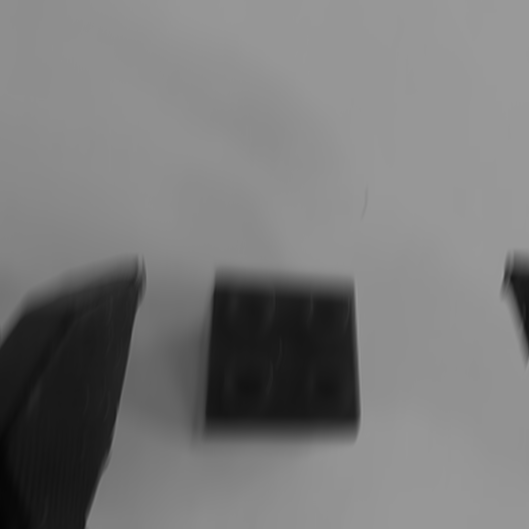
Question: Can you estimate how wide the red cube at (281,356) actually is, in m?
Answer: 0.032 metres

